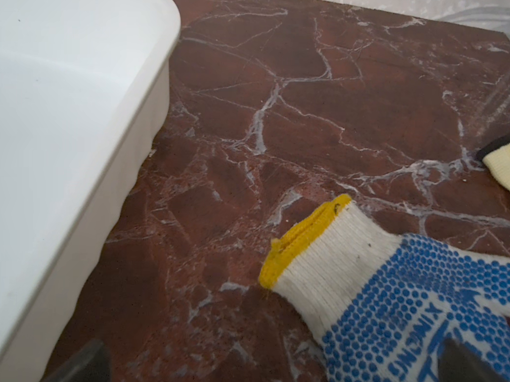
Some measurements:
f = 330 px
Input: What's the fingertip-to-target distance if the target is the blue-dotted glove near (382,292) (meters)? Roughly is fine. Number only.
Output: 0.09
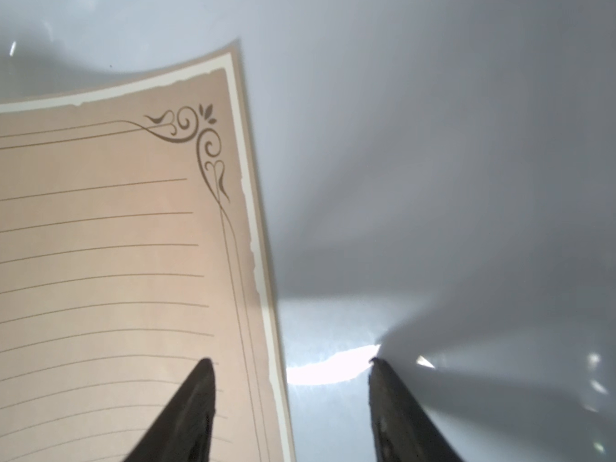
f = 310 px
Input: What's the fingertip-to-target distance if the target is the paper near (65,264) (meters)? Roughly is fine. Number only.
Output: 0.11
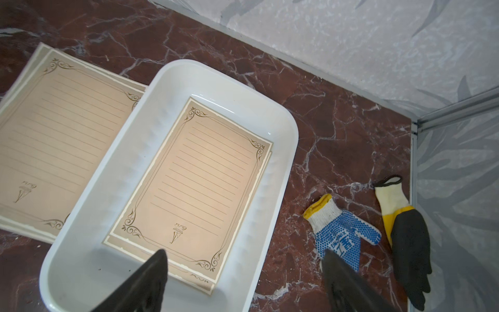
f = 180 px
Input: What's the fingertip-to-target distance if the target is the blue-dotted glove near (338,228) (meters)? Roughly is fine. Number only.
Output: 0.33
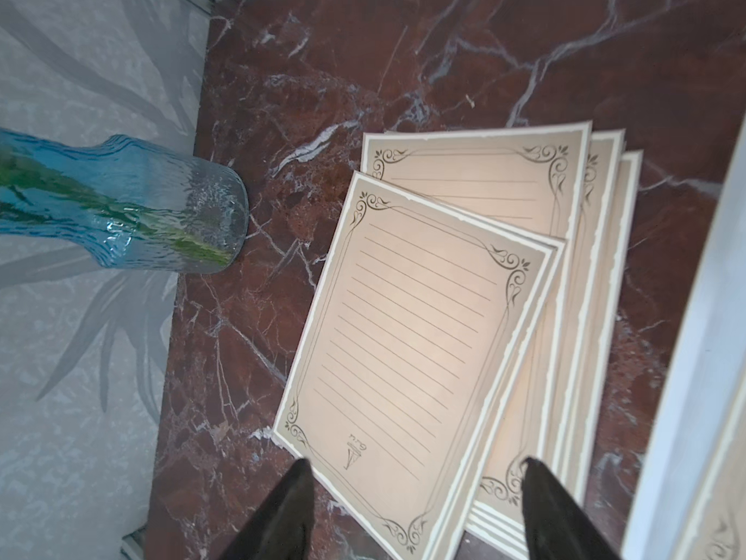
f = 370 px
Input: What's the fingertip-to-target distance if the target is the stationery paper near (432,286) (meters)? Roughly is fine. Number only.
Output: 0.20
